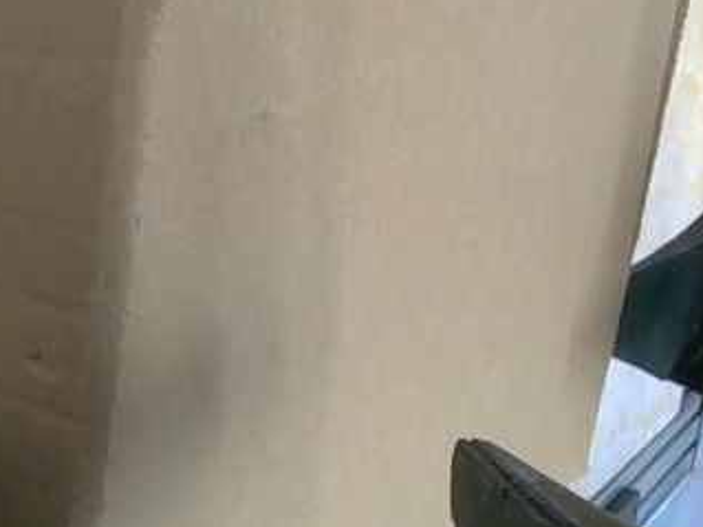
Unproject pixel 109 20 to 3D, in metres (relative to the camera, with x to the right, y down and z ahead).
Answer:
(-0.032, -0.032, 0.125)

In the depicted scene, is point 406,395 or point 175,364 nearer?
point 175,364

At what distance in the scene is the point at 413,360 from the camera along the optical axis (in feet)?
0.689

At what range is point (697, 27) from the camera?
0.620 m

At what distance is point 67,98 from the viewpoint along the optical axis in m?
0.128

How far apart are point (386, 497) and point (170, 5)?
124 mm

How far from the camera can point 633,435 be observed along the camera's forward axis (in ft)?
2.231

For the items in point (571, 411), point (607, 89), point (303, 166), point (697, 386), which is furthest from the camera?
point (697, 386)

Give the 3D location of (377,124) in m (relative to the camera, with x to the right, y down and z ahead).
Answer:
(0.004, -0.025, 0.180)

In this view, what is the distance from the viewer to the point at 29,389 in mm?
130

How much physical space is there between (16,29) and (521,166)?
14.3 centimetres

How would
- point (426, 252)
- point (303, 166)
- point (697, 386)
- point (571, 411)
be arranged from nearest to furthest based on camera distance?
1. point (303, 166)
2. point (426, 252)
3. point (571, 411)
4. point (697, 386)

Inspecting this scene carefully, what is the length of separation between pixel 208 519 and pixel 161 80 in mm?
71

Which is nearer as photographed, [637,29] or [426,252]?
[426,252]

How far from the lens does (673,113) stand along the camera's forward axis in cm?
61.1

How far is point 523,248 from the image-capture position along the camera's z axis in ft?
0.842

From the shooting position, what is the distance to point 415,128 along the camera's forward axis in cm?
19.3

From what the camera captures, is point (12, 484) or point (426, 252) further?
point (426, 252)

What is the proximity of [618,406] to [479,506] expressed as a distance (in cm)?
51.8

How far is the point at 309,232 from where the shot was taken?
16.6 cm

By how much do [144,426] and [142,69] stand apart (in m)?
0.050

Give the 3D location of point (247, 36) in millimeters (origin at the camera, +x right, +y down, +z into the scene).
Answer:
(-16, -33, 142)

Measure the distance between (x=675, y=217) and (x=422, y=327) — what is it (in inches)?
19.63
